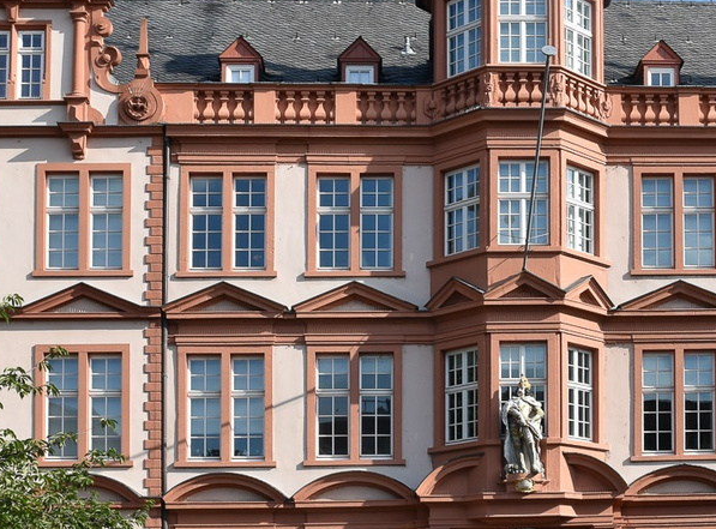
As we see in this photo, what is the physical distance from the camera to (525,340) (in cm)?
3964

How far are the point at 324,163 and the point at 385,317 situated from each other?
134 inches

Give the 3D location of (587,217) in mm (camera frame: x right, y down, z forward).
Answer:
(4671, -950, 41088)

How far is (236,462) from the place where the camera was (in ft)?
134

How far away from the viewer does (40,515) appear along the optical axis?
3234cm

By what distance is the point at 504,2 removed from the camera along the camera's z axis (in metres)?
41.0

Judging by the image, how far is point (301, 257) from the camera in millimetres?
41350

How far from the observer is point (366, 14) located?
46.2 metres

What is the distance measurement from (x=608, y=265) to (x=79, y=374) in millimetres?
10872

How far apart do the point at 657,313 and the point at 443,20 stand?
759 cm

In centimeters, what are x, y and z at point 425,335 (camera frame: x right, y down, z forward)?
(136, 143, 4094)

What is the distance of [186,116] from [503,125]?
21.4 ft

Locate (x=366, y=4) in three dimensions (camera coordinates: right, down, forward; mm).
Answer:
(188, -6000, 46584)

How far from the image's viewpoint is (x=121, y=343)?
41.1 meters

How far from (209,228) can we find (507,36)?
23.7 feet

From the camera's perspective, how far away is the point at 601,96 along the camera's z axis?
41.5 metres

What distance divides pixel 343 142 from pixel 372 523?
7.72 meters

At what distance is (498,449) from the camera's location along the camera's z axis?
39.4m
